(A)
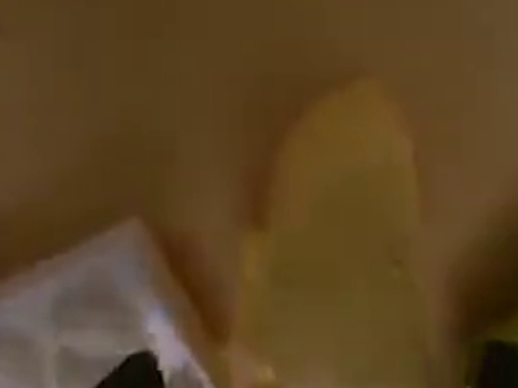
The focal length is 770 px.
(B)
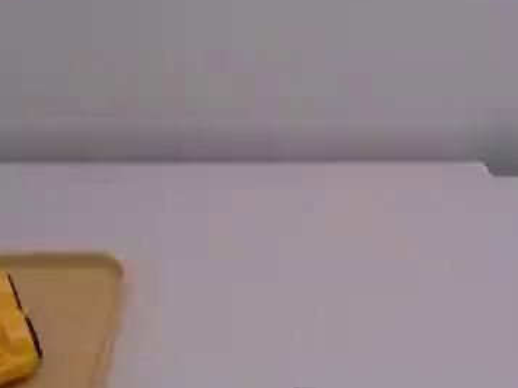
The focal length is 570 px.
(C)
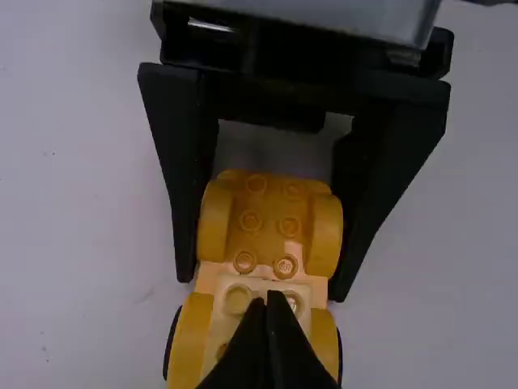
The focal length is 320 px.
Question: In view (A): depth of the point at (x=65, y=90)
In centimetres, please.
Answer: Its depth is about 11.6 centimeters.

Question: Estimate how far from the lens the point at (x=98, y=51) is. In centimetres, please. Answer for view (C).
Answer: Its depth is about 17.6 centimeters.

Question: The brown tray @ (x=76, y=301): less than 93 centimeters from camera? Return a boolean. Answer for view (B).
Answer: True

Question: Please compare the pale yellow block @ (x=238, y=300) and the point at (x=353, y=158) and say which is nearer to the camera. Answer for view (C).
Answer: The pale yellow block @ (x=238, y=300), it seems.

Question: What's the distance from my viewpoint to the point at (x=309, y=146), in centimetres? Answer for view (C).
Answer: The point at (x=309, y=146) sits about 16.5 centimeters away.

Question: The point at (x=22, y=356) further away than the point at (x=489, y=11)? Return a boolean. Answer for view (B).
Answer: False

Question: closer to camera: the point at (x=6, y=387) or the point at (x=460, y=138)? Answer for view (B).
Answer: The closer one is the point at (x=6, y=387).

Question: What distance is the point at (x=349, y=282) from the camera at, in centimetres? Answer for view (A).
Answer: 9.4 centimeters, roughly.

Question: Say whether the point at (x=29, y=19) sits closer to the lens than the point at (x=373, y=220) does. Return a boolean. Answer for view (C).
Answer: False

